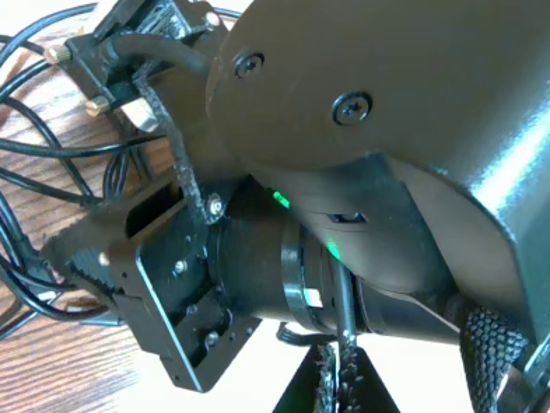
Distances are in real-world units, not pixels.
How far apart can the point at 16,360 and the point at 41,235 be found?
7.1 cm

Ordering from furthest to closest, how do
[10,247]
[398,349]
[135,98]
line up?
1. [398,349]
2. [10,247]
3. [135,98]

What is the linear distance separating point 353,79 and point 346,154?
0.041ft

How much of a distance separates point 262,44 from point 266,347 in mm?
261

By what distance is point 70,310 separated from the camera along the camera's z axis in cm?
27.5

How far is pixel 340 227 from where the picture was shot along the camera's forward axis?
0.272 ft

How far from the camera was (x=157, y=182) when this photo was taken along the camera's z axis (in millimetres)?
175

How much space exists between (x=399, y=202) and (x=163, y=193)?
11.4 centimetres

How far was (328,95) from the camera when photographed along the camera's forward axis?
67 mm

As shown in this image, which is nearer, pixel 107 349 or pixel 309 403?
pixel 309 403

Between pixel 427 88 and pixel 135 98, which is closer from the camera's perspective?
pixel 427 88

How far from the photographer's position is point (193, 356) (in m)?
0.158

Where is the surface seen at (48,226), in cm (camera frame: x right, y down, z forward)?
(-12.5, 1.1, 27.5)

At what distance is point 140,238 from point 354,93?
96mm

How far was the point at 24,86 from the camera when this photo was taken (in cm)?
26.8

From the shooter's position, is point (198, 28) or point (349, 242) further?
point (198, 28)

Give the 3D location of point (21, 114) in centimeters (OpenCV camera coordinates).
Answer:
(-13.5, -5.0, 26.8)

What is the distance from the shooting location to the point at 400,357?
334 millimetres

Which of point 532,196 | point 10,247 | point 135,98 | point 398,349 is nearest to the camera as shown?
point 532,196

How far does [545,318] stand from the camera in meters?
0.081

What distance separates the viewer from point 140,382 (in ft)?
0.963

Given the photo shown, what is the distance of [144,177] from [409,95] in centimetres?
24.0

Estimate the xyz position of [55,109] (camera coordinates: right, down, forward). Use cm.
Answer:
(-12.0, -5.4, 27.2)
